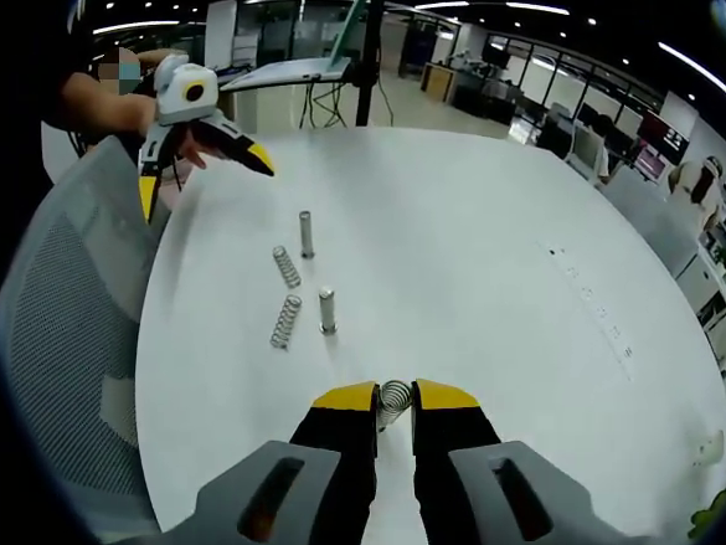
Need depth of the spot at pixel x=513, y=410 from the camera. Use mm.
~193 millimeters

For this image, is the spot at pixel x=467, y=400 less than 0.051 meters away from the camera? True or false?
False

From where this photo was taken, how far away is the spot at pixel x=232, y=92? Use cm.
~41.4 centimeters

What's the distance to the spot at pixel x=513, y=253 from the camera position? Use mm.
~341 millimeters

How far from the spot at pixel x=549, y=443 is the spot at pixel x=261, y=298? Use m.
~0.326 meters

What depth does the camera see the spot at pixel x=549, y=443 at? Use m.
~0.165 meters

